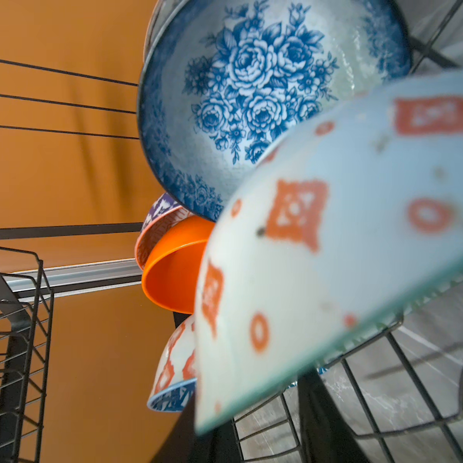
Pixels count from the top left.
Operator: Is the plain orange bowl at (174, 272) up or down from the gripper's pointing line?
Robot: down
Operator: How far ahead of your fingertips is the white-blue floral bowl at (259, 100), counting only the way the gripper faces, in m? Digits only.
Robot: 0.105
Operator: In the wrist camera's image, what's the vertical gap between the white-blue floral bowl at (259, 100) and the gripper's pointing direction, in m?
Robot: up by 0.080
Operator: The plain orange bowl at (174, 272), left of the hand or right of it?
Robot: left
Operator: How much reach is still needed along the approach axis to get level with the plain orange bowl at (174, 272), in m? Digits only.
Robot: 0.115
